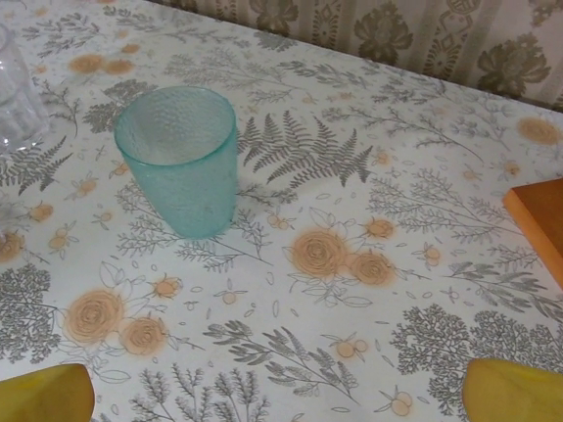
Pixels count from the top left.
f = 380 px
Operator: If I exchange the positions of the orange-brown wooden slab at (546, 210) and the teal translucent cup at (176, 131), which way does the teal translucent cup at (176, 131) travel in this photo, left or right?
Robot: right
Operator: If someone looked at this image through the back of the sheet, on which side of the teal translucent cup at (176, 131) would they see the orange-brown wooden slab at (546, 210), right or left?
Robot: left
